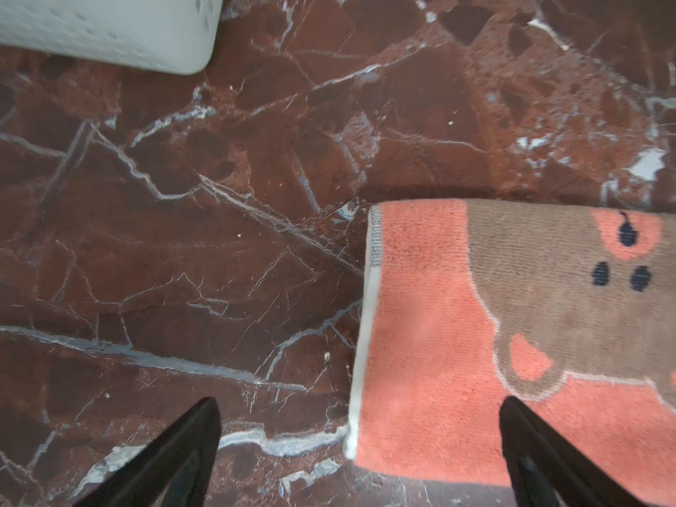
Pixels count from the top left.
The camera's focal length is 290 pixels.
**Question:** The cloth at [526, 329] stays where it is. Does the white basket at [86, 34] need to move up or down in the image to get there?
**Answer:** down

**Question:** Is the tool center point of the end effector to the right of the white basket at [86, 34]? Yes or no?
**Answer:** yes

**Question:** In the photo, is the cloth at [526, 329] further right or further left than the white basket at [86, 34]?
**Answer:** right

